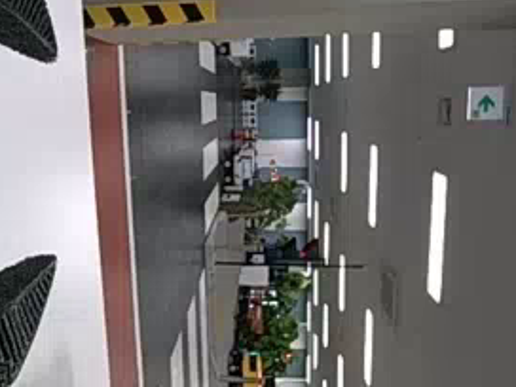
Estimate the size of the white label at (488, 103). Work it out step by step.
Actual span ~ 22.8 cm
Edge pixels: (467, 103), (503, 103)
Apparent span = 503 - 467 = 36 px
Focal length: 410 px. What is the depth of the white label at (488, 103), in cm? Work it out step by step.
Depth = focal length * actual span / apparent span = 410 * 22.8 / 36 = 259.7 cm
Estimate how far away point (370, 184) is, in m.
6.46
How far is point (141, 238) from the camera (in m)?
3.51
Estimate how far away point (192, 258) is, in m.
5.70
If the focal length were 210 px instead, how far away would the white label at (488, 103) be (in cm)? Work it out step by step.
Depth = focal length * actual span / apparent span = 210 * 22.8 / 36 = 133.0 cm
